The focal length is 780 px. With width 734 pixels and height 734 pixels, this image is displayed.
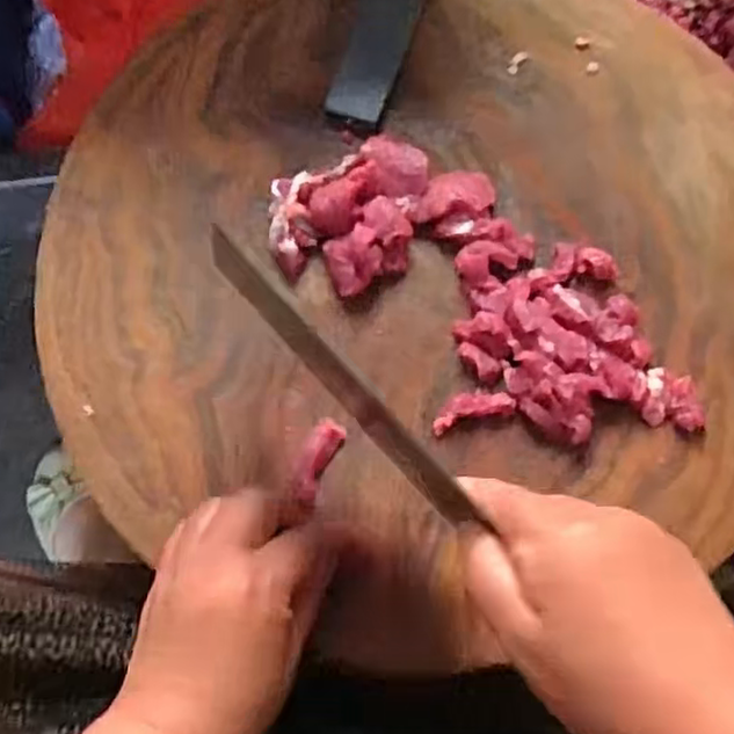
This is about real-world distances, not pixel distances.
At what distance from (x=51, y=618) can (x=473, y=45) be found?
0.427 m

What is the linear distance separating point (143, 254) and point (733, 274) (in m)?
0.355

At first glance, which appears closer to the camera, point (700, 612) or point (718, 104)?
point (700, 612)

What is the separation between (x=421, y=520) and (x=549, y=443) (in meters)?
0.083

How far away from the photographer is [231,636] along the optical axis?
1.108ft

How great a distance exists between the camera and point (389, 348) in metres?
0.455

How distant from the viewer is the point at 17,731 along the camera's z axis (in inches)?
13.92

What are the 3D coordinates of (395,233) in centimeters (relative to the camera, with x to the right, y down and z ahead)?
(1.7, -7.8, 45.5)

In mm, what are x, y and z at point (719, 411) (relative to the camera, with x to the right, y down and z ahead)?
(199, 25, 441)

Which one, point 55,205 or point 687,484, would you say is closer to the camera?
point 687,484

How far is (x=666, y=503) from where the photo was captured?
1.384ft

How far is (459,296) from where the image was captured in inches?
18.20

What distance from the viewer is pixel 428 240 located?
472mm

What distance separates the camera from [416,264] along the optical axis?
46.7 cm

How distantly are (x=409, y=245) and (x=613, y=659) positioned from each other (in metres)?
0.281

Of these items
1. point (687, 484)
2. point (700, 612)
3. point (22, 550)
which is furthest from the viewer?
point (22, 550)

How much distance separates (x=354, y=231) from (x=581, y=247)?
0.135 m

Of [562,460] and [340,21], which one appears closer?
[562,460]

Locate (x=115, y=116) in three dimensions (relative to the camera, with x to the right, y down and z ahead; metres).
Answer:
(-0.159, -0.159, 0.494)

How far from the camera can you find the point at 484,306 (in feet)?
1.488

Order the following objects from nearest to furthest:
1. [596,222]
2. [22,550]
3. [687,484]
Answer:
1. [687,484]
2. [596,222]
3. [22,550]

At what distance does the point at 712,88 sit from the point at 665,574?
1.192 feet

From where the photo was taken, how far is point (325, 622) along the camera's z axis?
1.338 feet
